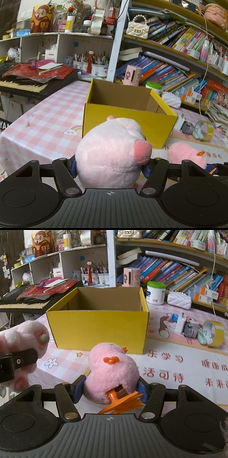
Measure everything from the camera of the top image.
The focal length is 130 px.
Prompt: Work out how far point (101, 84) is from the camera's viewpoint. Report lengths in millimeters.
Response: 471 millimeters

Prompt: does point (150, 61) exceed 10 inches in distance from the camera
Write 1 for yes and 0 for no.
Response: 1

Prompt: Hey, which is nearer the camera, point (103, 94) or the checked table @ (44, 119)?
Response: The checked table @ (44, 119)

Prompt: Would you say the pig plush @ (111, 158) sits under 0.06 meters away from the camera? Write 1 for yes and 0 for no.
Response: 0

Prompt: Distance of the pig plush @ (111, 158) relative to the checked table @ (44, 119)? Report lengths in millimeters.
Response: 370 millimeters

